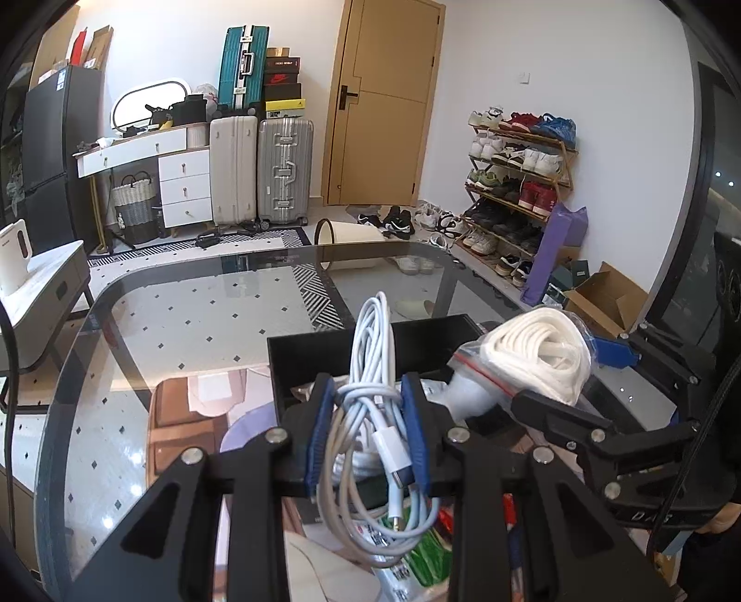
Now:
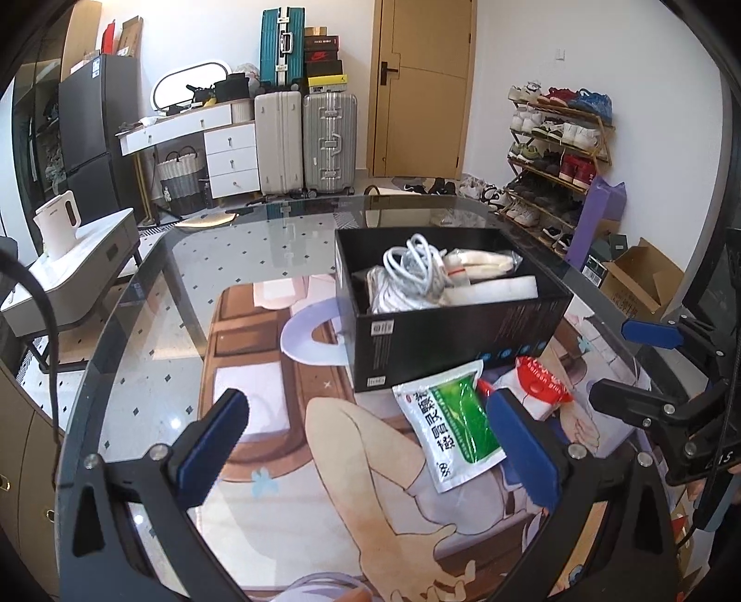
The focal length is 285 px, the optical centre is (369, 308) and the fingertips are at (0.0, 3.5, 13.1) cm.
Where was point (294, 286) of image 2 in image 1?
[231, 384]
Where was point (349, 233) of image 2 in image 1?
[283, 340]
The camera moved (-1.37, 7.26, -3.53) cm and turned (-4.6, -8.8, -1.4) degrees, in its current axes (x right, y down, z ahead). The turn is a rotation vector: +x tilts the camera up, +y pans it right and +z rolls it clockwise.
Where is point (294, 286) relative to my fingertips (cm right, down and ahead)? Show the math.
In image 1: (231, 384)
Lens distortion: too large to triangulate
Depth by eye ≈ 29.9 cm
Right of the camera = (x - centre x) * depth / focal length = (294 - 369) * 29.9 / 285 = -7.9 cm
Down from the camera = (y - centre y) * depth / focal length = (286 - 308) * 29.9 / 285 = -2.3 cm
From the fingertips = (right, down, depth) - fingertips = (-7.9, -2.3, 29.9) - (0.0, 3.5, 13.1) = (-7.9, -5.8, 16.8) cm
Between the fingers? no
